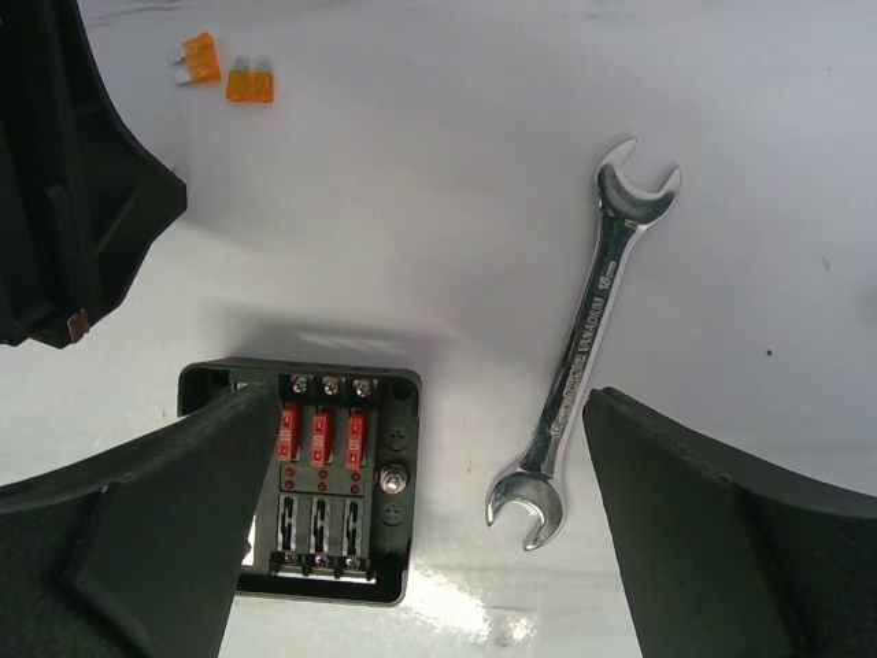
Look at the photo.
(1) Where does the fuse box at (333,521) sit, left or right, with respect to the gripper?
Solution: Left
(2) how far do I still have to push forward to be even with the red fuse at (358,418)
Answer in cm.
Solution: 1.9 centimetres
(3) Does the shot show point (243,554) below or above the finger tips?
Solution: Below
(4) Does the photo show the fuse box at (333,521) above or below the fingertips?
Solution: Below
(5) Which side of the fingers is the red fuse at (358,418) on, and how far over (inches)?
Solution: Left by 1.0 inches
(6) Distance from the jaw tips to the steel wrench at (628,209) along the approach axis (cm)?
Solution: 9.7 centimetres
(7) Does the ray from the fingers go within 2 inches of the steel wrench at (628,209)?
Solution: No
